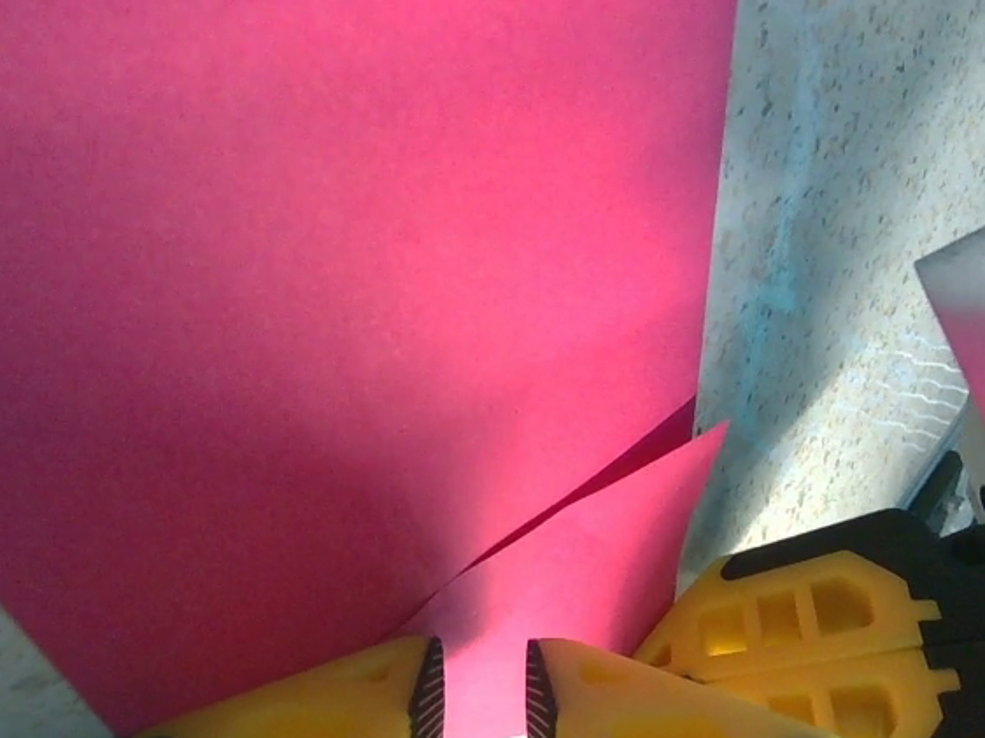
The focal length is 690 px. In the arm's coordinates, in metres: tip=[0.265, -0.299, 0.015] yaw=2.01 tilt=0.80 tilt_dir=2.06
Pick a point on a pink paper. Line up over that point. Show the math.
Pink paper: at (300, 290)
Going straight down, the gripper lands at: (451, 648)
Offset right in the image: about -0.018 m
Offset up in the image: about 0.055 m
Image right, in the arm's axes = (cos(yaw), sin(yaw)) = (cos(2.01), sin(2.01)) = (-0.425, 0.905)
Image up, in the arm's axes = (-sin(yaw), cos(yaw)) = (-0.905, -0.425)
Move = offset right * image right + offset up * image up = -0.018 * (-0.425, 0.905) + 0.055 * (-0.905, -0.425) = (-0.042, -0.040) m
Target = tip + move = (0.265, -0.299) + (-0.042, -0.040) = (0.223, -0.339) m
Length of the move = sqrt((-0.042)^2 + (-0.040)^2) = 0.058 m
Already lined up (within 0.02 m)? 0.058 >= 0.02, so no
